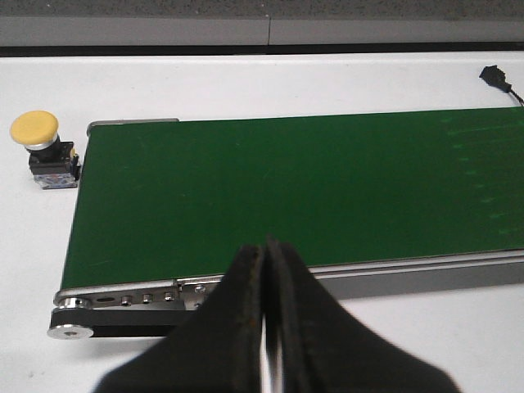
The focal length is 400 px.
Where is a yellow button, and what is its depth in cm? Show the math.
Pixel: (35, 127)
Edge pixels: (11, 127), (57, 127)
Size in pixels = 57 - 11 = 46 px
Actual size ≈ 3.8 cm
Distance = focal length × actual size / size in pixels = 400 × 3.8 / 46 = 33.0 cm
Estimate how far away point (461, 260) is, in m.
0.304
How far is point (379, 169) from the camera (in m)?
0.347
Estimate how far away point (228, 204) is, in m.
0.318
